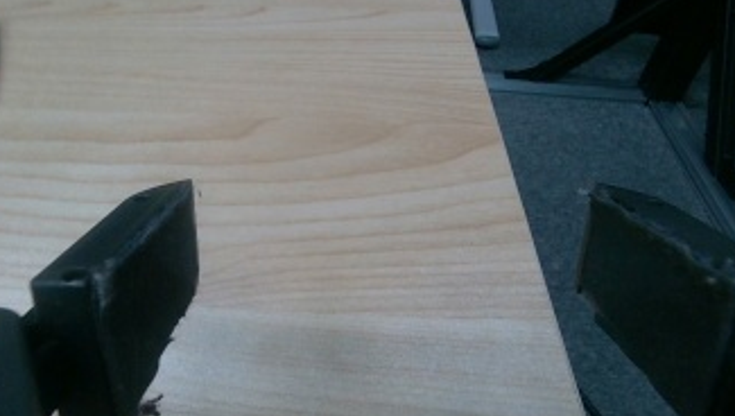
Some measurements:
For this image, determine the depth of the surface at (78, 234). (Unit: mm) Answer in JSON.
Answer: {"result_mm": 149}
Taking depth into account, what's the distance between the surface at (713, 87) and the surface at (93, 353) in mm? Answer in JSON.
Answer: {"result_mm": 1372}
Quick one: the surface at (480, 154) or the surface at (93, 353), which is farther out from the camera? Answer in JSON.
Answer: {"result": "surface at (480, 154)"}
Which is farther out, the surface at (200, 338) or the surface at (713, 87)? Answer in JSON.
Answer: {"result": "surface at (713, 87)"}
